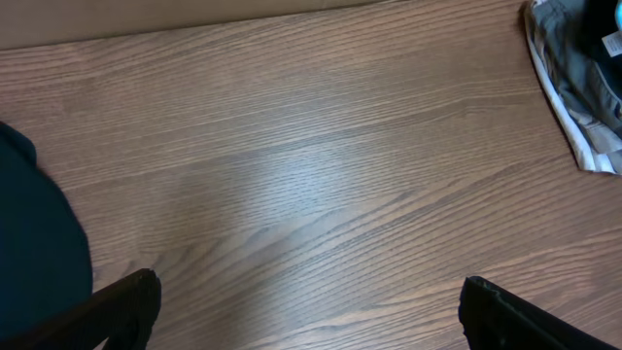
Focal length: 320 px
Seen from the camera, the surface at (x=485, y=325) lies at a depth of 0.082 m.
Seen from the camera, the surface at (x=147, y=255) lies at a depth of 0.339 m.
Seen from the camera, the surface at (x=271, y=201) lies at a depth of 0.368 m.
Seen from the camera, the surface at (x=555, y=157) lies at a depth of 0.443 m.
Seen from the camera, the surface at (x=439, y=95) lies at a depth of 0.424 m.
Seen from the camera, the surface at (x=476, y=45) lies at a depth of 0.445 m.
